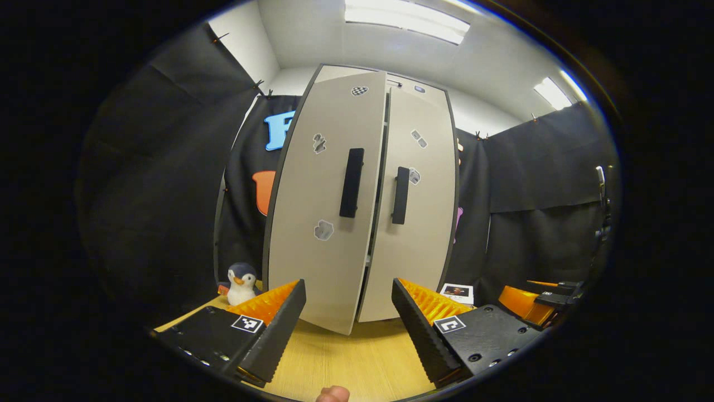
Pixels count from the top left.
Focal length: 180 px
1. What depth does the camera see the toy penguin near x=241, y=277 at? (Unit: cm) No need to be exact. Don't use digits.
Forty-six centimetres
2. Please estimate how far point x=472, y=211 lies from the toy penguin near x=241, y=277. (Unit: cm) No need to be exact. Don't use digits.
One hundred thirty-eight centimetres
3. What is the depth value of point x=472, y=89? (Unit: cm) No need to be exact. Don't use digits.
One hundred twenty-seven centimetres
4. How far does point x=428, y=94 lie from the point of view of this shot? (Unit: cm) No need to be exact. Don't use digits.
Fifty-nine centimetres
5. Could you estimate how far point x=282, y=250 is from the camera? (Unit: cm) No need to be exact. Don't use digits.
Forty-two centimetres
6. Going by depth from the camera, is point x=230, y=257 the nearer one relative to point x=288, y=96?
Yep
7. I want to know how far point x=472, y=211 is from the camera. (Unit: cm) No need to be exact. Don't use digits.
One hundred nine centimetres
